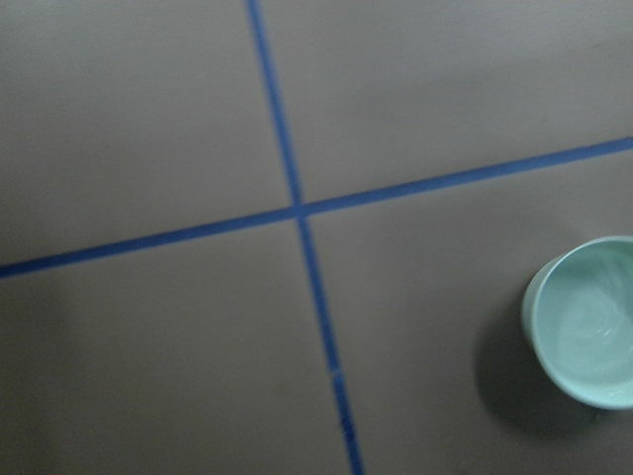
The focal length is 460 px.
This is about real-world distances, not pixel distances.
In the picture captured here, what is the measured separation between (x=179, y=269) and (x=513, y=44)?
0.312 m

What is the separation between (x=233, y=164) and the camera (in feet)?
1.172

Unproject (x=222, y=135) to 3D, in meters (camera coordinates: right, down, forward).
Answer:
(-0.074, -0.082, 0.357)

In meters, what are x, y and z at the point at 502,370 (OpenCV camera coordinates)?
(0.142, 0.100, 0.352)

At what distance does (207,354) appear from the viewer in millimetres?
354

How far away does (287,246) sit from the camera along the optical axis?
0.355m

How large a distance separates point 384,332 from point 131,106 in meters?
0.263

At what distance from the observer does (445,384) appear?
35.2cm

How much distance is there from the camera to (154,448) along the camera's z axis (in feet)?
1.160

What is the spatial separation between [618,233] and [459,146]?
0.456 ft

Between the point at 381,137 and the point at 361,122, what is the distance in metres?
0.019

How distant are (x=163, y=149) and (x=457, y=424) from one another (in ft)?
1.016

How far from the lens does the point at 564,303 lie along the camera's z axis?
35.2 cm

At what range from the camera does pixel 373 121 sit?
1.167 ft

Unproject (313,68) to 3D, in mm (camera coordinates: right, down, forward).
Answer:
(-3, -133, 356)

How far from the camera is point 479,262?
35.4cm

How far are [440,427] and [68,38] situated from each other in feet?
1.370

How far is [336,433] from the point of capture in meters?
0.352
